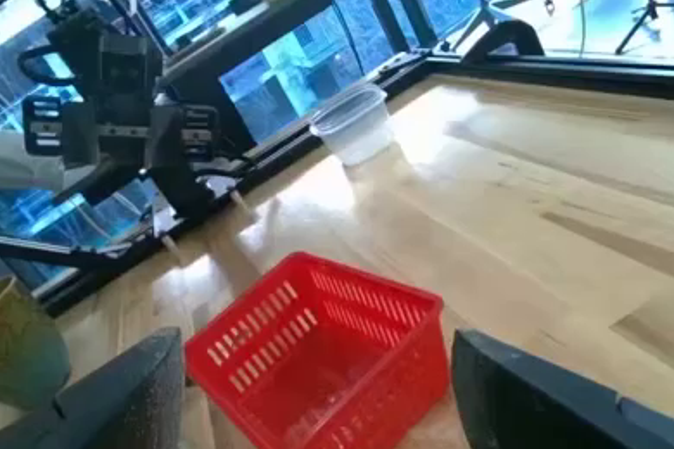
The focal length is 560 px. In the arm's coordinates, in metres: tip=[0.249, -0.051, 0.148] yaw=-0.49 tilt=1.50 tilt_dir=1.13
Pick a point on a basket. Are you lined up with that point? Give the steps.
Basket: at (318, 361)
Going straight down, the gripper lands: below the image
Offset right in the image ≈ -0.068 m
Offset up in the image ≈ 0.217 m
Image right, in the arm's axes = (cos(yaw), sin(yaw)) = (cos(-0.49), sin(-0.49)) = (0.882, -0.471)
Image up, in the arm's axes = (-sin(yaw), cos(yaw)) = (0.471, 0.882)
Move = offset right * image right + offset up * image up = -0.068 * (0.882, -0.471) + 0.217 * (0.471, 0.882) = (0.042, 0.223) m
Goal = tip + move = (0.249, -0.051) + (0.042, 0.223) = (0.291, 0.172) m
Distance to move = sqrt(0.042^2 + 0.223^2) = 0.227 m
Lined up (within 0.02 m)? 0.227 >= 0.02, so no
